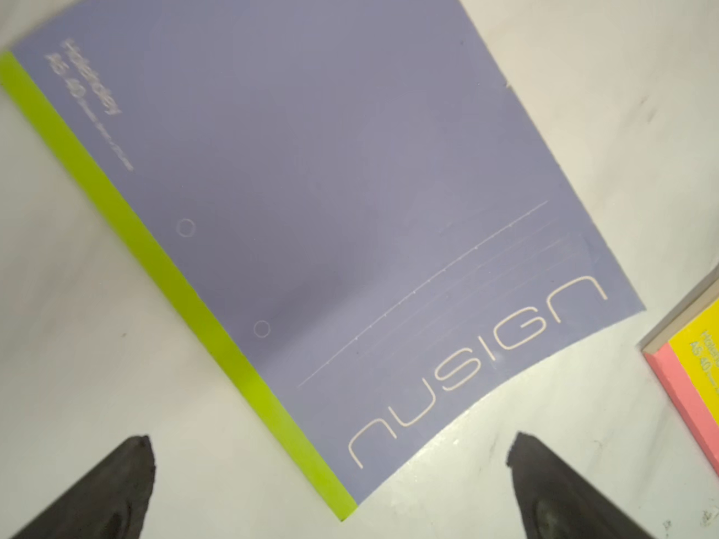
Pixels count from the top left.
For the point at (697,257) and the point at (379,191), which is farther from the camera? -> point at (697,257)
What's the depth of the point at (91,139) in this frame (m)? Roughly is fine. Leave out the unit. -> 0.13
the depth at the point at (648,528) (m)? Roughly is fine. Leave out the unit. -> 0.20
